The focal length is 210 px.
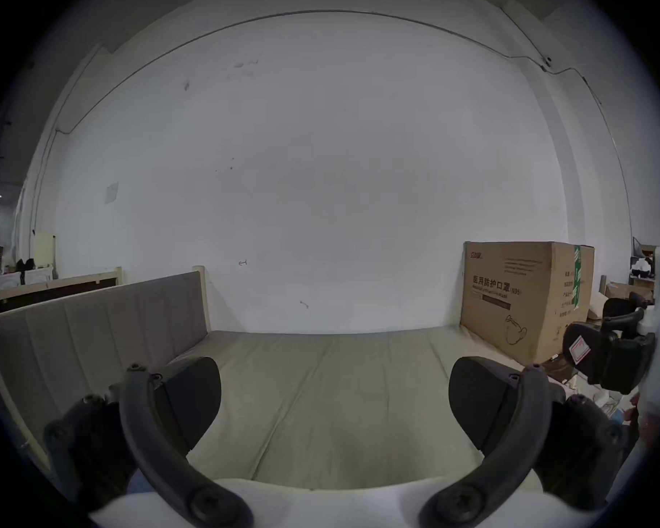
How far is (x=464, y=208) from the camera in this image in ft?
3.34

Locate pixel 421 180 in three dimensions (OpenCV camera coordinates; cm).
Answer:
(50.9, -46.2, 100.9)

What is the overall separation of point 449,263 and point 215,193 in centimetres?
140.3

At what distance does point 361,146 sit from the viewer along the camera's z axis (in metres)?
1.00

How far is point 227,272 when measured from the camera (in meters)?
1.06

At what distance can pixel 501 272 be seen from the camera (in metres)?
0.73

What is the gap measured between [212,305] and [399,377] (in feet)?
3.44

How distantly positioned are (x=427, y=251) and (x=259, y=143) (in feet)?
3.67

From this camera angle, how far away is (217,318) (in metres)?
1.08

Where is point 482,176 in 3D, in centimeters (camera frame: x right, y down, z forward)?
(96.3, -55.6, 99.2)

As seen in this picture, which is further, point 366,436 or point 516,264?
point 516,264

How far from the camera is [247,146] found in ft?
3.29

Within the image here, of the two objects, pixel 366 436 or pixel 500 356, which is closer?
pixel 366 436

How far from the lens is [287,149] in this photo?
1003mm

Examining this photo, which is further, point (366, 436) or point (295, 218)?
point (295, 218)

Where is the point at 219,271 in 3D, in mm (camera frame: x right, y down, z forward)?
(-626, 40, 1058)

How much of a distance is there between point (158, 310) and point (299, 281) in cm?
70.2

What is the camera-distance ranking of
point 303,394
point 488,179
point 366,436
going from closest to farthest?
point 366,436 < point 303,394 < point 488,179

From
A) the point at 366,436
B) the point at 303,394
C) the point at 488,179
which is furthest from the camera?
the point at 488,179

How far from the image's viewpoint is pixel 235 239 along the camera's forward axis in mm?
1046

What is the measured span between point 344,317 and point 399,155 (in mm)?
942

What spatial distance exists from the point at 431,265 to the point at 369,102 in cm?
103.1

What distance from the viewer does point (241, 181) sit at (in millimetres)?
1020
